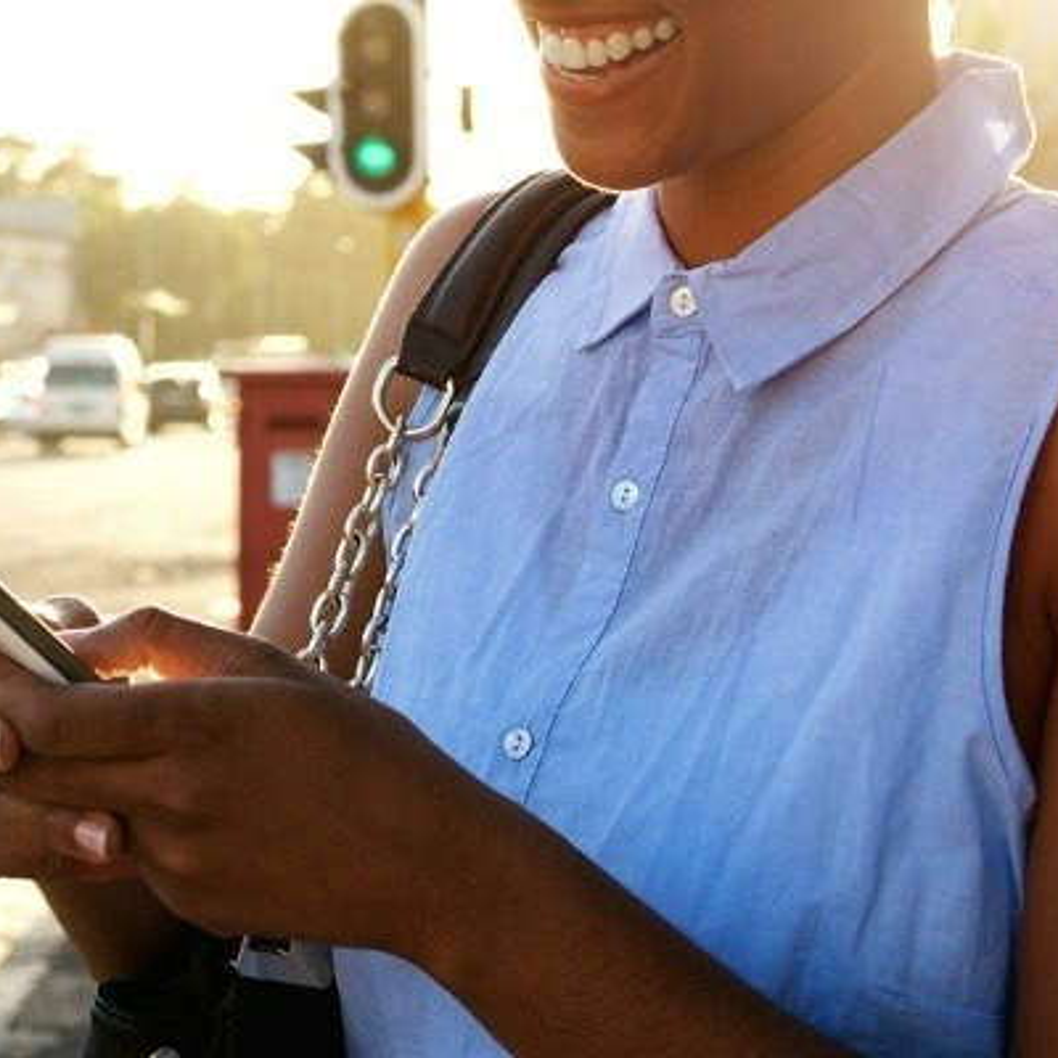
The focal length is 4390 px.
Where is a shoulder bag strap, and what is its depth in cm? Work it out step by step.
Pixel: (453, 371)
Edge pixels: (310, 662), (554, 170)
Span in the image = sqrt((554 - 310)^2 + (662 - 170)^2) = 549 px
Physical span ≈ 22.2 cm
Depth = focal length * physical span / span in the image = 4390 * 22.2 / 549 = 177.5 cm
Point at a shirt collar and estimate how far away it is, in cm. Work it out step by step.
Pixel: (837, 228)
Edge pixels: (588, 345), (1027, 122)
Span in the image = sqrt((1027 - 588)^2 + (345 - 122)^2) = 492 px
Physical span ≈ 18.2 cm
Depth = focal length * physical span / span in the image = 4390 * 18.2 / 492 = 162.4 cm
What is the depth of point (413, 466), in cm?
176.8
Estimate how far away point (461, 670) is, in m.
1.66
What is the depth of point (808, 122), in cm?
164.5
